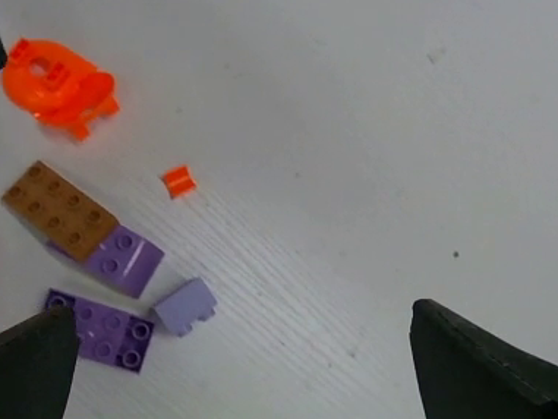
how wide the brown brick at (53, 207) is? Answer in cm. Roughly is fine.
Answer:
approximately 3 centimetres
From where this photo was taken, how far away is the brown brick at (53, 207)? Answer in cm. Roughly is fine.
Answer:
approximately 33 centimetres
